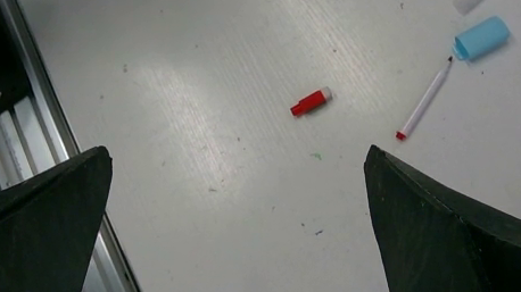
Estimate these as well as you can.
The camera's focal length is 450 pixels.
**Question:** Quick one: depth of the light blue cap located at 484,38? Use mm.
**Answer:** 386 millimetres

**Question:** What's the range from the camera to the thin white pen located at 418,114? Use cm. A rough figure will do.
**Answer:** 40 centimetres

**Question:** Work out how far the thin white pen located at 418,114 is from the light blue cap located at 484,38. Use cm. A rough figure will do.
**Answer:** 9 centimetres

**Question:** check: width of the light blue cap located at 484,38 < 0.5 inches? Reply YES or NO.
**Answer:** NO

